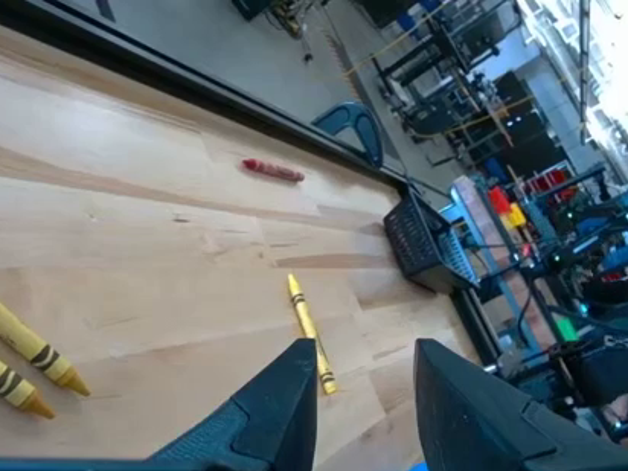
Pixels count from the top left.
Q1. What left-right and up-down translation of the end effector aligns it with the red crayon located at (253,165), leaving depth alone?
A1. Left 7.2 centimetres, up 0.4 centimetres

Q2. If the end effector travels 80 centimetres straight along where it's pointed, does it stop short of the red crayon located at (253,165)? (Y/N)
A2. N

